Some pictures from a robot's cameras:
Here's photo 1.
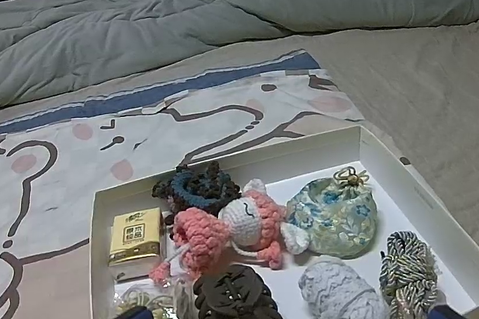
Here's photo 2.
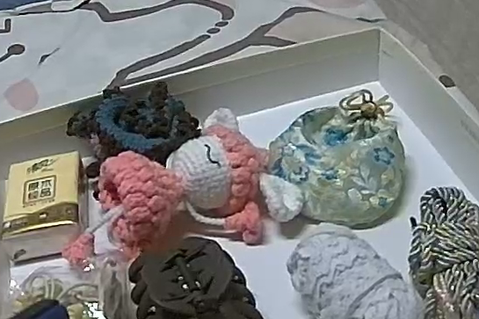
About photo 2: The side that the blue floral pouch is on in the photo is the right.
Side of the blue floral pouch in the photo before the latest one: right.
